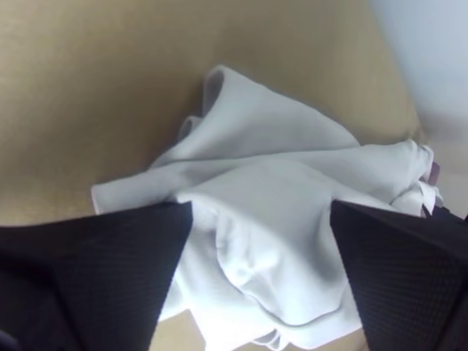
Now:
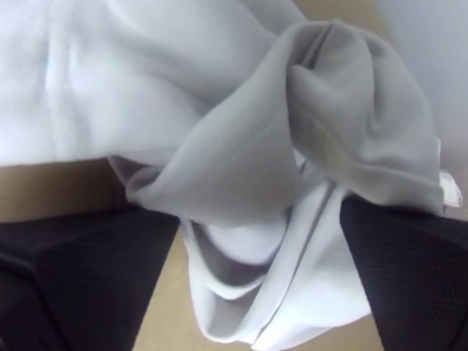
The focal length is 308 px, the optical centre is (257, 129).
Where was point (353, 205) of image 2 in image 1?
on the gripper
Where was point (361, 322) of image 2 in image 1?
hidden
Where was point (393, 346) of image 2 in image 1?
on the gripper
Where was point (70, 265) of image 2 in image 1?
on the gripper
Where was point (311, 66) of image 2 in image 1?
hidden
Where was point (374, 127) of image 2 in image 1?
hidden
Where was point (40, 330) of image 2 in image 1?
on the gripper
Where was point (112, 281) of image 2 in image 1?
on the gripper
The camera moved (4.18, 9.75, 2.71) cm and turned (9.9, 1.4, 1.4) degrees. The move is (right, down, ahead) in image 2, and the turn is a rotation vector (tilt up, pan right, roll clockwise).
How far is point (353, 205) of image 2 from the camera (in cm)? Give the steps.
Same point in image 1: it moves with the camera, so can't triangulate
Depth ≈ 9.7 cm
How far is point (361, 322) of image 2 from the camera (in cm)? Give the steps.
Same point in image 1: hidden, so can't triangulate
Depth ≈ 32.0 cm
